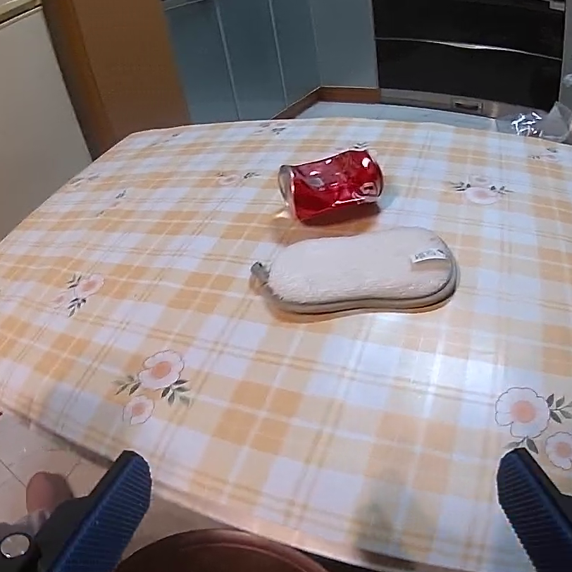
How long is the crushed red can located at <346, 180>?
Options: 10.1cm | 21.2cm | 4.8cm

10.1cm

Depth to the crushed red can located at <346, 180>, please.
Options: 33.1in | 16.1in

16.1in

